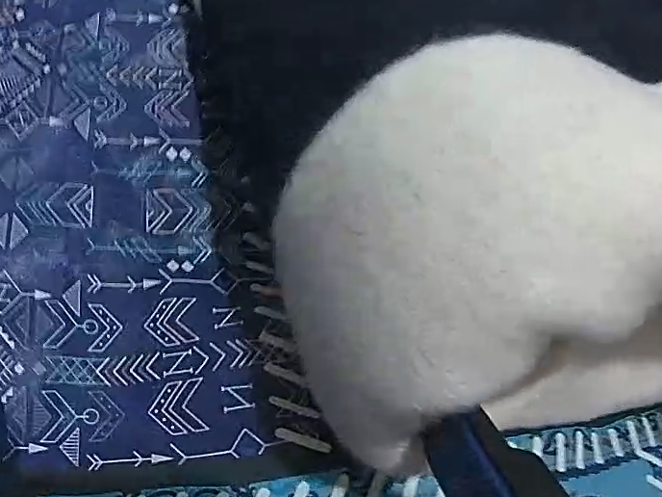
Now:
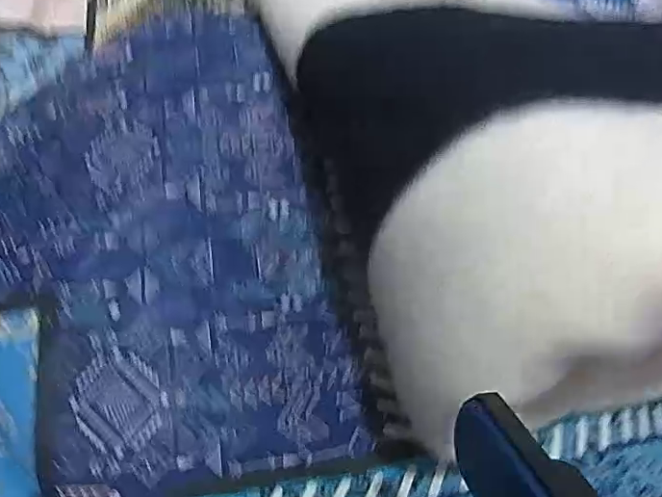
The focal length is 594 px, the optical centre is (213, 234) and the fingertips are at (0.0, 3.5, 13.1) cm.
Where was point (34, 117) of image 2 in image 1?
out of view
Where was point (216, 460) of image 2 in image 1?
[72, 450]
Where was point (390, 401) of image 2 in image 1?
[288, 394]
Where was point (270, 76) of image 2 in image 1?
[183, 3]
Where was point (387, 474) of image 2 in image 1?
[273, 490]
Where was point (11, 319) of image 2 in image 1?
out of view
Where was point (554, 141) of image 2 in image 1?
[508, 83]
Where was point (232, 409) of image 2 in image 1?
[97, 389]
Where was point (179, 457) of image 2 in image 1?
[31, 441]
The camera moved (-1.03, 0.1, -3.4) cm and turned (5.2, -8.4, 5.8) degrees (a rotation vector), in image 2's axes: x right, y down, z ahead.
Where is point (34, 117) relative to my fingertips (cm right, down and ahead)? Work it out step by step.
Match in image 1: out of view, so can't triangulate
Depth ≈ 28.4 cm
Right of the camera ≈ -9.0 cm
Down from the camera ≈ -5.8 cm
From the fingertips = (right, down, depth) - fingertips = (-9.0, -5.8, 28.4) - (0.0, 3.5, 13.1) = (-9.0, -9.3, 15.3) cm
Between the fingers? no
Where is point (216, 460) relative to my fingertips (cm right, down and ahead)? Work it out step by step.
Match in image 1: (72, 450)
Lens distortion: large, but it has little effect on this depth
With the camera's turn undone = (72, 450) rotated by (-5.2, 8.4, -5.8) degrees = (183, 517)
Shift in y = 517 - 460 = 57 px
Pixels from centre = 517 - 234 = 283 px
Depth = (focal length * move down - pixels from centre * move ahead) / shift = (594 * 0.1 - 283 * (-3.4)) / 57 = (59.4 - (-962.2)) / 57 = 1021.6 / 57 = 17.9 cm
Right of the camera ≈ 0.1 cm
Down from the camera ≈ 7.2 cm
From the fingertips = (right, down, depth) - fingertips = (0.1, 7.2, 17.9) - (0.0, 3.5, 13.1) = (0.1, 3.7, 4.8) cm
Between the fingers? no
